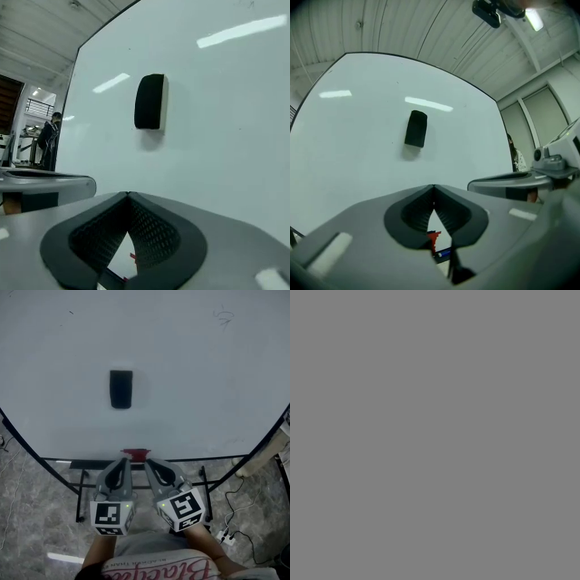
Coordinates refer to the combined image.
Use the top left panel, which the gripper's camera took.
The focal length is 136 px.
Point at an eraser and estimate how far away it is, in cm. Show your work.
Pixel: (149, 101)
Edges: (135, 100), (167, 103)
Size in pixels = sqrt((167 - 135)**2 + (103 - 100)**2) = 32 px
Actual size ~ 5.8 cm
Distance = focal length * actual size / size in pixels = 136 * 5.8 / 32 = 24.6 cm
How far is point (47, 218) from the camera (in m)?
0.06
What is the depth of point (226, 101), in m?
0.18
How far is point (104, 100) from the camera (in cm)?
38.4
